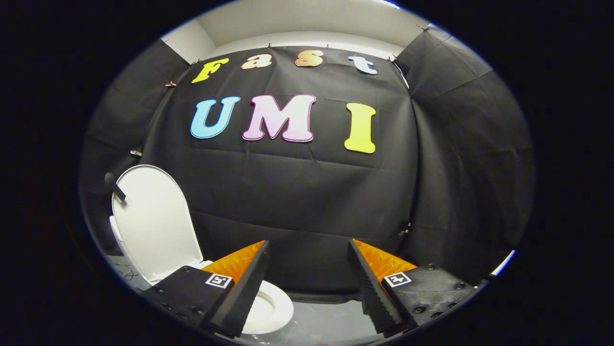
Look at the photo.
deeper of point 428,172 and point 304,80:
Point 304,80.
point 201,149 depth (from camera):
70.6cm.
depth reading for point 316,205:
67.7cm.
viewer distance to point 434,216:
56.2cm.
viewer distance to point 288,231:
66.1cm.
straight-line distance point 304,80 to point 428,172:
91.1cm.
